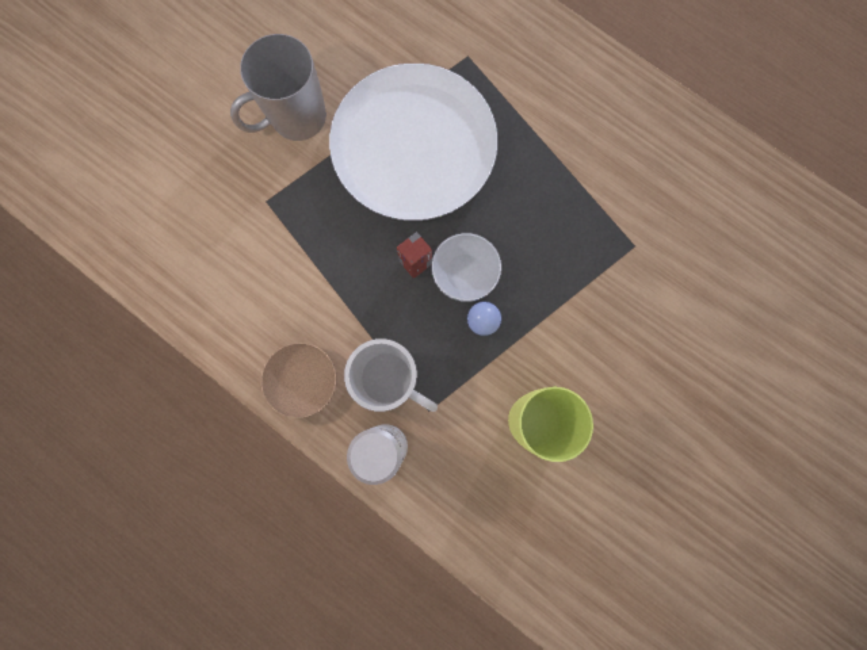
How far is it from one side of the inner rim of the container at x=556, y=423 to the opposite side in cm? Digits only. 7.1
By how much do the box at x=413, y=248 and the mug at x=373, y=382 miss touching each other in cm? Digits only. 9.3
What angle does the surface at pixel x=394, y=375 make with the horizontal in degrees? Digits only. 0
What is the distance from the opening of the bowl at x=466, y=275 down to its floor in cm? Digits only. 2.8
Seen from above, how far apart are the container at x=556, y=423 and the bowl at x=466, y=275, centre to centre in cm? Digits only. 20.4
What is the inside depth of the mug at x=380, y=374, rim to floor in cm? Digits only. 7.5
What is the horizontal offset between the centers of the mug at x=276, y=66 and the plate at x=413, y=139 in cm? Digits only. 16.3
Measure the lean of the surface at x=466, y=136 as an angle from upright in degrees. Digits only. 90
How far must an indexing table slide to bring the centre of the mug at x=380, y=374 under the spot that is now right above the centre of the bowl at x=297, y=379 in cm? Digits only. 10.1
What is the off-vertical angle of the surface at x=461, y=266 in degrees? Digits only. 90
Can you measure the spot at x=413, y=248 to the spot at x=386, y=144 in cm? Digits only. 17.4
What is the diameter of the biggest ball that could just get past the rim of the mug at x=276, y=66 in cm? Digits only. 8.1
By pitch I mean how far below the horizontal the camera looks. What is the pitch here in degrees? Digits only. 81
